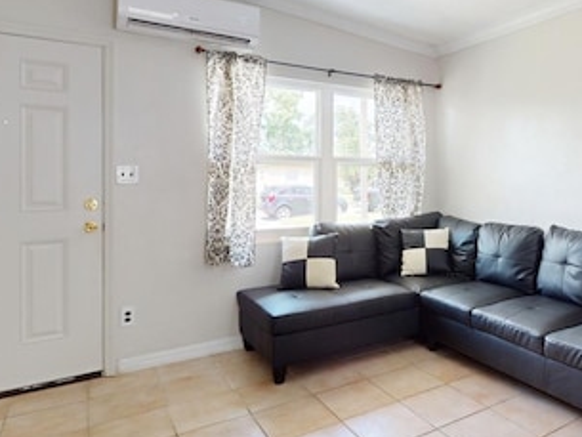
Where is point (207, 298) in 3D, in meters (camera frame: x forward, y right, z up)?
(3.50, -0.51, -0.54)

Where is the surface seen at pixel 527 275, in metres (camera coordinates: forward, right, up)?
(2.98, 1.69, -0.42)

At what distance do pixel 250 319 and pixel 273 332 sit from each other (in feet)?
1.38

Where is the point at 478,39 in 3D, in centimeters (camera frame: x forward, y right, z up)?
(374, 169, 164)

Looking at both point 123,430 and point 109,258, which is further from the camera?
point 109,258

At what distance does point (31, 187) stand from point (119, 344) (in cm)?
107

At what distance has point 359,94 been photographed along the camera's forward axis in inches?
156

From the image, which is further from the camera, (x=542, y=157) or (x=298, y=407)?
(x=542, y=157)

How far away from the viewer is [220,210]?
3435mm

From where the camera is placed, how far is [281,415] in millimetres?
2591

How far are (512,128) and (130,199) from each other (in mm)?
2883

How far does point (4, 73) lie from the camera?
9.69 ft

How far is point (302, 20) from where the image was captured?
3616 millimetres

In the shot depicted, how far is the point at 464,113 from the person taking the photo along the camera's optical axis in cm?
399

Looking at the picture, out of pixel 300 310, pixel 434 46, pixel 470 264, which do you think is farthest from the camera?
pixel 434 46

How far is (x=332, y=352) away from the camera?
300 cm

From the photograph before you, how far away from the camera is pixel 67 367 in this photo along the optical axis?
127 inches

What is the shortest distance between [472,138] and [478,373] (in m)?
2.12

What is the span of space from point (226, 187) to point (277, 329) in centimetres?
109

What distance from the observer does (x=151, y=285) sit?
133 inches

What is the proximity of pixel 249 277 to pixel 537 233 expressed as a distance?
2.16 metres

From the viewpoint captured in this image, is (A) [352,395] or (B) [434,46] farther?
(B) [434,46]

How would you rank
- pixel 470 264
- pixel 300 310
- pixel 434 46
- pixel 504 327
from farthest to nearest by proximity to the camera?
pixel 434 46, pixel 470 264, pixel 300 310, pixel 504 327
